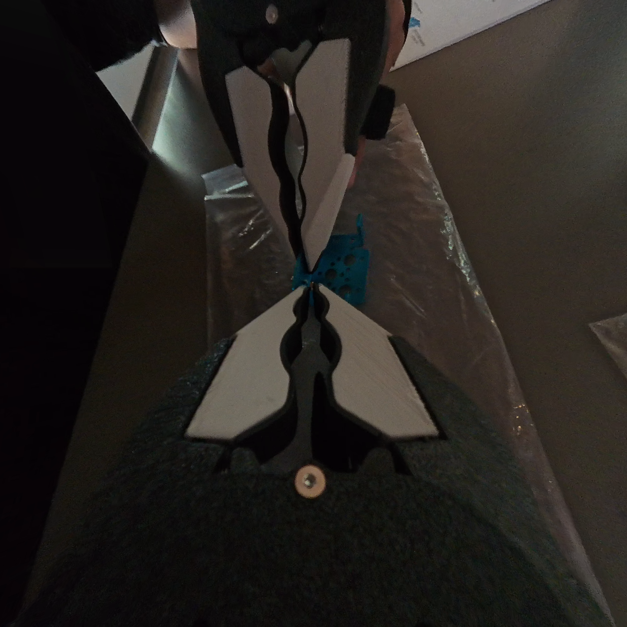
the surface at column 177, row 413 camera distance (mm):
69
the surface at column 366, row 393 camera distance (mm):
74
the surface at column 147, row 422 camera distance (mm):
68
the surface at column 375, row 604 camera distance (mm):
38
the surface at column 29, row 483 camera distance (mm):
173
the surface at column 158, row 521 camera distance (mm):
46
